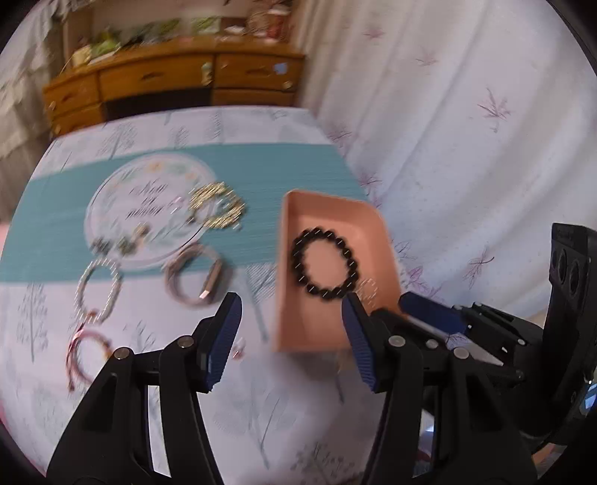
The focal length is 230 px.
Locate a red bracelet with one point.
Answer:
[75, 354]

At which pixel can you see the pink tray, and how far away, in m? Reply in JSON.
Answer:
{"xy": [328, 209], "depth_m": 0.292}

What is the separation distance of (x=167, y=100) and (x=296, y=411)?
1.014 m

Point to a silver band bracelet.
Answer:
[211, 284]

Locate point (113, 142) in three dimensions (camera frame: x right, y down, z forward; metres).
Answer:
(-0.344, -0.175, 0.313)

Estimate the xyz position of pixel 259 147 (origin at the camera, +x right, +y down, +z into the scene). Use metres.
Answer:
(-0.057, -0.149, 0.374)

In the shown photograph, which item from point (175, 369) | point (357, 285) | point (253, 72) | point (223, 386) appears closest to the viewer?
point (175, 369)

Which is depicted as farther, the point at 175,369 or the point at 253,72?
the point at 253,72

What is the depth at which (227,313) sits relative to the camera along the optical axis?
99mm

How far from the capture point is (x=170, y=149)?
33.0 centimetres

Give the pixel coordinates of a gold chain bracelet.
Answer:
[228,220]

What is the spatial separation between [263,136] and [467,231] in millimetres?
408

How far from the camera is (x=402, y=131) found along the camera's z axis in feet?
1.426

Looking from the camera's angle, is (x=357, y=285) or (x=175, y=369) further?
(x=357, y=285)

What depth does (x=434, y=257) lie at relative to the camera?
1.322 feet

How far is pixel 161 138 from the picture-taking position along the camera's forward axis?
34.2 centimetres

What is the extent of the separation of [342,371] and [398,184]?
1.172ft

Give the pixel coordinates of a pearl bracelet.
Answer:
(112, 267)

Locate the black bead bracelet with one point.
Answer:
(325, 295)

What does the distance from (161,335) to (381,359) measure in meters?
0.206

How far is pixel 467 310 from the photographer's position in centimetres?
12.8

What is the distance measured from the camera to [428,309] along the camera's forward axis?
14.6cm

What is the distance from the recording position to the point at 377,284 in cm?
26.7
